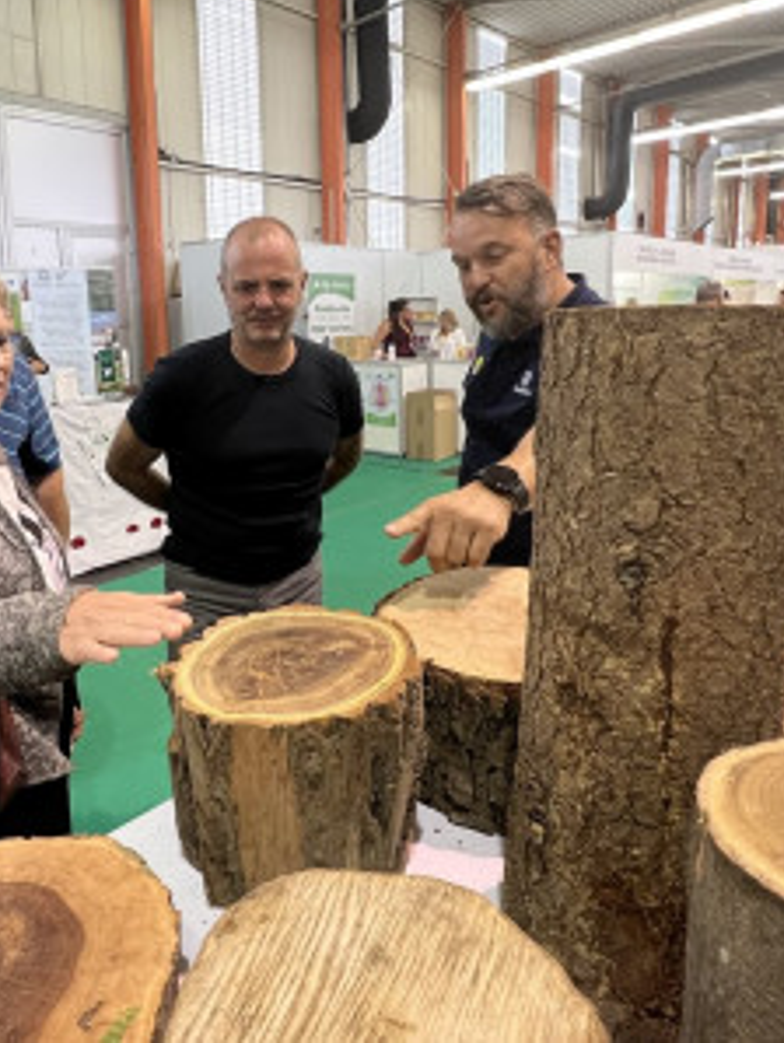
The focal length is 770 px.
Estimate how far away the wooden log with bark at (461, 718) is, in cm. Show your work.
Endpoints: (463, 570), (461, 827)
Actual span ≈ 34.2 cm
Apparent span = √((463 - 461)² + (827 - 570)²) = 257 px
Distance from the camera = focal length · actual span / apparent span = 770 · 34.2 / 257 = 102.5 cm
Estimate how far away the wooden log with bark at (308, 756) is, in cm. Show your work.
Endpoints: (232, 618), (232, 904)
Actual span ≈ 29.8 cm
Apparent span = 904 - 618 = 286 px
Distance from the camera = focal length · actual span / apparent span = 770 · 29.8 / 286 = 80.2 cm
